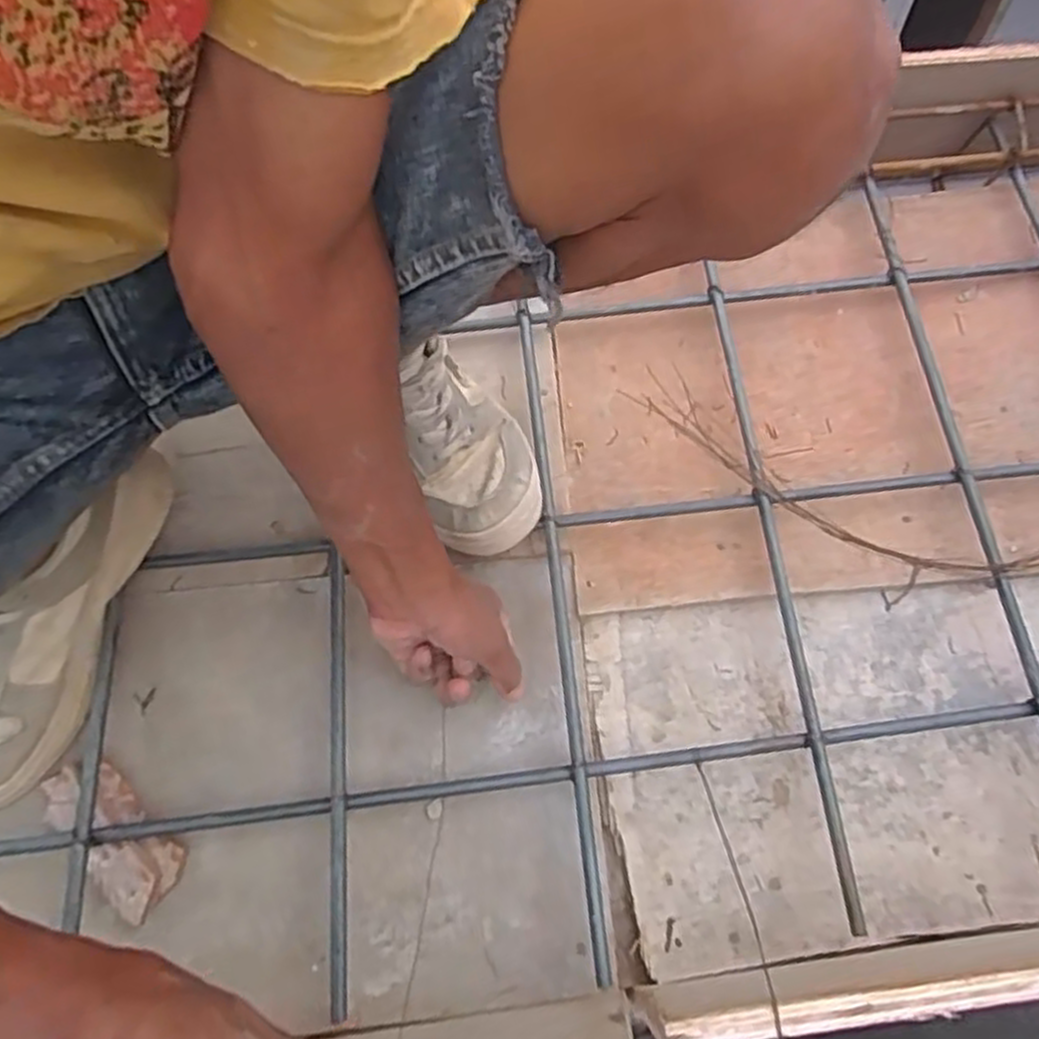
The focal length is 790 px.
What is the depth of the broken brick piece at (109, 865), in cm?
53.1
